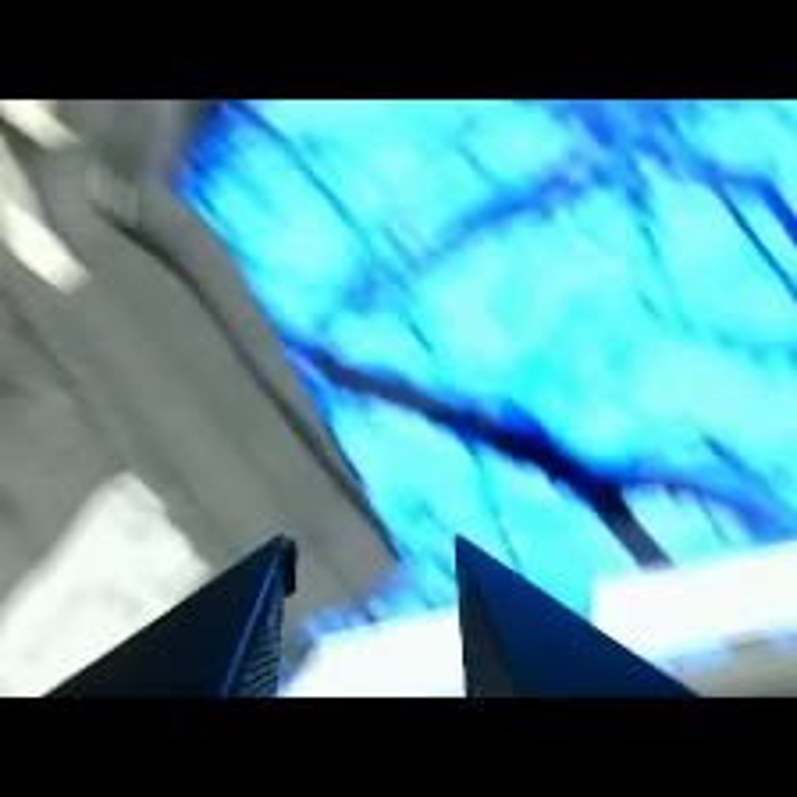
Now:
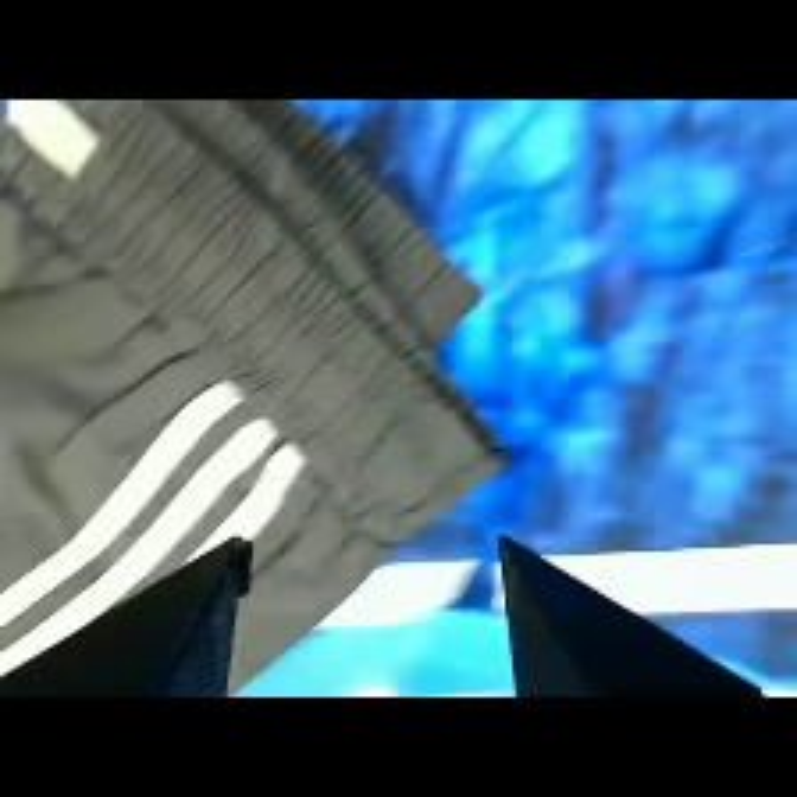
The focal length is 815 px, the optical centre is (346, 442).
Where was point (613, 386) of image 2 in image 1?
out of view
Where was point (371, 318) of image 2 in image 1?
out of view
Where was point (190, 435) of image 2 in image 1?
out of view
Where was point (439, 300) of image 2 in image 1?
out of view
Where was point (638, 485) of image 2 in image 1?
out of view
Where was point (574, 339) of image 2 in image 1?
out of view
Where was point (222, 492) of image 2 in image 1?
out of view
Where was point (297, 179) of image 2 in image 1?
out of view
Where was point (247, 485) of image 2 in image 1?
out of view
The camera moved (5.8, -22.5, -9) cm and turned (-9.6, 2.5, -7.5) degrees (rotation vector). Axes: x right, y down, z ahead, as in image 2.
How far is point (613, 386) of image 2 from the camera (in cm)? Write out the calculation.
Match in image 1: out of view, so can't triangulate
Depth by eye ≈ 29.7 cm
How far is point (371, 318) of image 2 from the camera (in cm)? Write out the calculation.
Match in image 1: out of view, so can't triangulate
Depth by eye ≈ 29.1 cm
